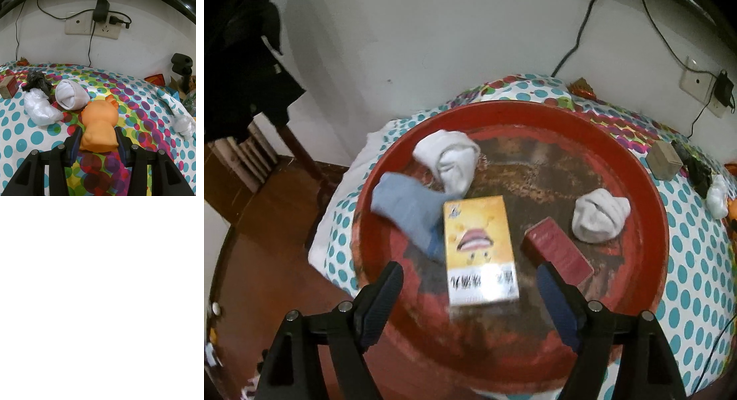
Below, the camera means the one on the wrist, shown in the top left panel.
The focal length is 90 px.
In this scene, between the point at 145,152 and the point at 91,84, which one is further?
the point at 91,84

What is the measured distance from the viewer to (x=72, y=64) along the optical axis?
1.015ft

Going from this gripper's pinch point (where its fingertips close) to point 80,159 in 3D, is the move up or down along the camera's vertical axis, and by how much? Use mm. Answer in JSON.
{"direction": "down", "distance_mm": 40}

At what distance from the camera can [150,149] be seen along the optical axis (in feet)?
0.41

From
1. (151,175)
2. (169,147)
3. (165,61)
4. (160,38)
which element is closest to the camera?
(151,175)

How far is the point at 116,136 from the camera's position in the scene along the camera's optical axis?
9.5 centimetres

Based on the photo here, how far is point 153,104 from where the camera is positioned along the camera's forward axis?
8.57 inches

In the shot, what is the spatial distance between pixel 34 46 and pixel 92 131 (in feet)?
1.29

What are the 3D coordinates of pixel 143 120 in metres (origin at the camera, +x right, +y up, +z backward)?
(0.095, -0.046, -0.172)

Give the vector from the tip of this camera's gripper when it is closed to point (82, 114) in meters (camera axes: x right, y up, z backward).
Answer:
(-0.024, 0.021, -0.008)

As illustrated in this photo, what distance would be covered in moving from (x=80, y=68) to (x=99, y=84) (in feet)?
0.34

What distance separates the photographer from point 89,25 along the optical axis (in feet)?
0.70

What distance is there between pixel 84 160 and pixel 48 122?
7.5cm

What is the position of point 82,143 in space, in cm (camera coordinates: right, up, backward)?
(-1.7, -4.9, -9.1)

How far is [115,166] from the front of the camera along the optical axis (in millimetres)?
103

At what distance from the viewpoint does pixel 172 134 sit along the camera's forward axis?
0.15 meters

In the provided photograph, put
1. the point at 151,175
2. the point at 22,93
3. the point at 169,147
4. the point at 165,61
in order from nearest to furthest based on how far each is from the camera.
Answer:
the point at 151,175 < the point at 169,147 < the point at 22,93 < the point at 165,61

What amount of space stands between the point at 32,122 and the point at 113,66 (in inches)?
11.28

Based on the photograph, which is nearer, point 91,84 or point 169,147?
point 169,147

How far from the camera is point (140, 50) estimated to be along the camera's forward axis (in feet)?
0.81

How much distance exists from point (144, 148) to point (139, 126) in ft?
0.15

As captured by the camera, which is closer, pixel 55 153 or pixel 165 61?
pixel 55 153

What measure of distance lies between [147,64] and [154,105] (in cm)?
15.2

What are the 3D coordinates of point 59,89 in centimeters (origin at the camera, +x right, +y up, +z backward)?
(-6.5, 1.5, -14.8)

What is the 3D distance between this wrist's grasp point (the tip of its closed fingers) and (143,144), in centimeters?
8.6

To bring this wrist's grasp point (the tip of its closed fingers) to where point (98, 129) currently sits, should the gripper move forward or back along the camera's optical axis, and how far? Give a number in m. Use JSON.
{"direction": "back", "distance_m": 0.034}

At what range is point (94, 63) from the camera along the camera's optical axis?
0.31 metres
